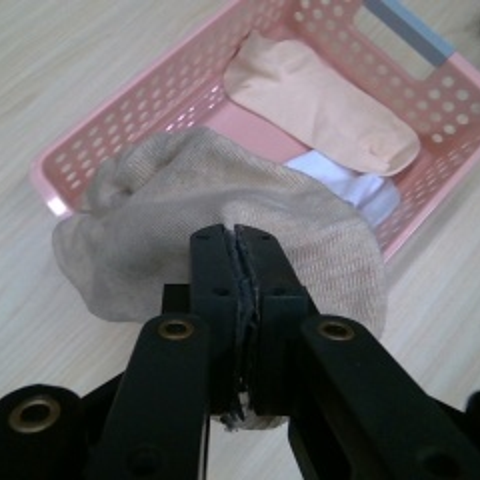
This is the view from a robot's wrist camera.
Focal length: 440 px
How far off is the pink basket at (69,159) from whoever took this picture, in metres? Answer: 0.309
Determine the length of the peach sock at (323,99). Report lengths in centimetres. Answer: 17.8
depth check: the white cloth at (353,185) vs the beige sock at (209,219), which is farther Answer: white cloth
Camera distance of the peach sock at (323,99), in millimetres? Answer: 396
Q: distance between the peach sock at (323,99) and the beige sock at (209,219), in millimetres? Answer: 313
